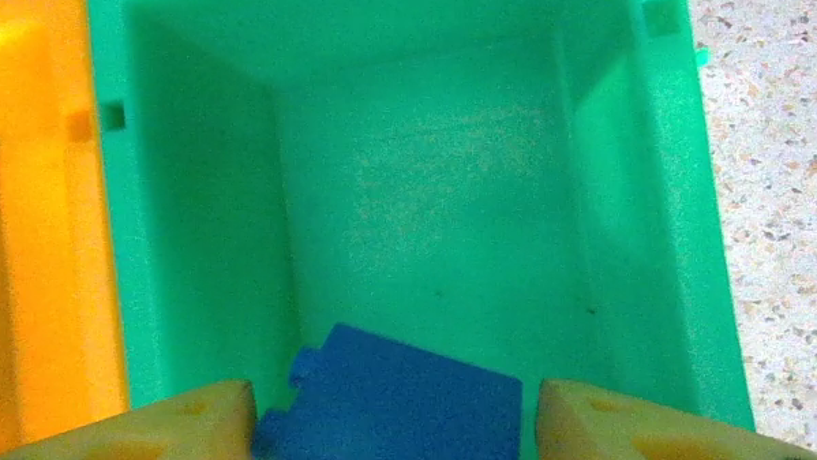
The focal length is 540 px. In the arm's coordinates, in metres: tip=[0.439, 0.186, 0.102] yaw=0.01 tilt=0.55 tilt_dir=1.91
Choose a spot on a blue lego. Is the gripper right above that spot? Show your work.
Blue lego: at (400, 421)
Going straight down, the gripper lands at: (395, 407)
Offset right in the picture ≈ 0.002 m
Offset up in the picture ≈ -0.002 m
Picture right, in the arm's axes = (cos(yaw), sin(yaw)) = (cos(0.01), sin(0.01)) = (1.000, 0.010)
Picture up, in the arm's axes = (-sin(yaw), cos(yaw)) = (-0.010, 1.000)
Move = offset right × picture right + offset up × picture up = 0.002 × (1.000, 0.010) + (-0.002) × (-0.010, 1.000) = (0.002, -0.002) m
Target = tip + move = (0.439, 0.186) + (0.002, -0.002) = (0.441, 0.184) m
Length of the move = √(0.002² + (-0.002)²) = 0.003 m
Lined up (within 0.02 m)? 0.003 < 0.02, so yes
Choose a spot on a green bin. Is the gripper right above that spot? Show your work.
Green bin: at (413, 12)
Going straight down, the gripper lands at: (395, 407)
Offset right in the picture ≈ -0.003 m
Offset up in the picture ≈ 0.091 m
Picture right, in the arm's axes = (cos(yaw), sin(yaw)) = (cos(0.01), sin(0.01)) = (1.000, 0.010)
Picture up, in the arm's axes = (-sin(yaw), cos(yaw)) = (-0.010, 1.000)
Move = offset right × picture right + offset up × picture up = -0.003 × (1.000, 0.010) + 0.091 × (-0.010, 1.000) = (-0.004, 0.091) m
Target = tip + move = (0.439, 0.186) + (-0.004, 0.091) = (0.435, 0.277) m
Length of the move = √((-0.004)² + 0.091²) = 0.091 m
Lined up (within 0.02 m)? 0.091 ≥ 0.02, so no
